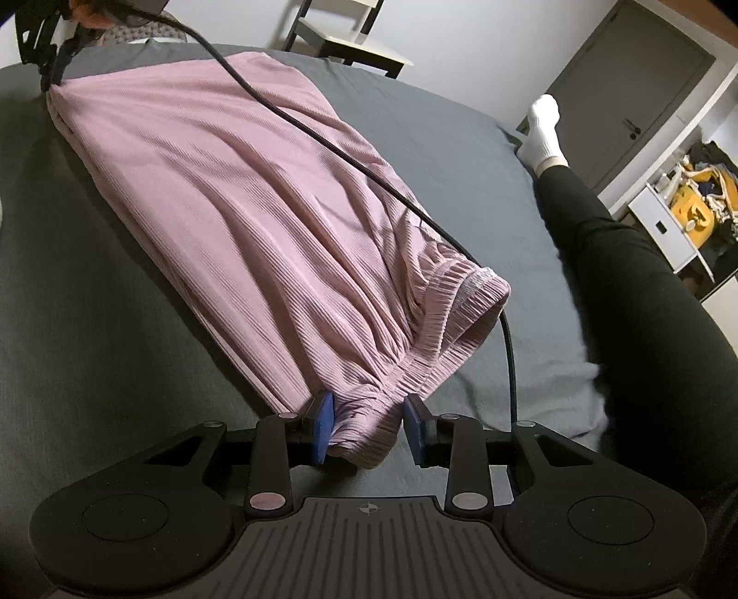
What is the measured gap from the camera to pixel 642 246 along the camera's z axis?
1.266 ft

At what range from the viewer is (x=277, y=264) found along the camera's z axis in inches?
6.87

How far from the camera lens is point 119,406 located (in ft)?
0.437

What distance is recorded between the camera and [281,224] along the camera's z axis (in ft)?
0.663

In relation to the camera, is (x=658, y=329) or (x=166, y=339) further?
(x=658, y=329)

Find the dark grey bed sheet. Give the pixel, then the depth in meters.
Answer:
(115, 295), 0.159 meters

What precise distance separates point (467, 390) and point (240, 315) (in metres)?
0.159

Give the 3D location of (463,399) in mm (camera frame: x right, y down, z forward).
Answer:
(65, 50, 231)

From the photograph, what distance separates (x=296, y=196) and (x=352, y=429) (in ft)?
0.496

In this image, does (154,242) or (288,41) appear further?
(288,41)

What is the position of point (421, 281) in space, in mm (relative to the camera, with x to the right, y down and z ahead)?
(32, -28, 212)

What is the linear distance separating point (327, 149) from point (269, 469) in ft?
0.860

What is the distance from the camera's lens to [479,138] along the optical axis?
0.602 meters

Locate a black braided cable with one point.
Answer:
(322,138)

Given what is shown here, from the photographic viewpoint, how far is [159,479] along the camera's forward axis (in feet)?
0.202

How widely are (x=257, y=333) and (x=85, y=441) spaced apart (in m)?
0.104

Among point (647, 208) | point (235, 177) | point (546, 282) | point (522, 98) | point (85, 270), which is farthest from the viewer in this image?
point (522, 98)

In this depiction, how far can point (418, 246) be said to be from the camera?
23.5cm

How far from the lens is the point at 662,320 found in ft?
0.993
